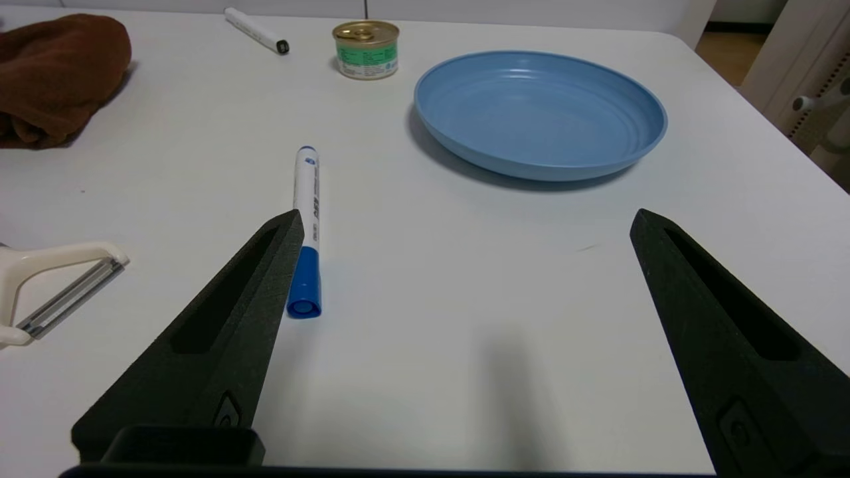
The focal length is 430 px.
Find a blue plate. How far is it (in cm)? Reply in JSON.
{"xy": [540, 119], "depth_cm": 37.5}
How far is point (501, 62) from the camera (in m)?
0.42
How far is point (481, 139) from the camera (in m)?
0.35
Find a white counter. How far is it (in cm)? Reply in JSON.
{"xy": [425, 392], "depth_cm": 19.8}
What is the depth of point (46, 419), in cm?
18.4
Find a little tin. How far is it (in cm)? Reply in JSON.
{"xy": [366, 52], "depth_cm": 41.2}
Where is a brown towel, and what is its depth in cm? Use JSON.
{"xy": [64, 77], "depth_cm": 33.7}
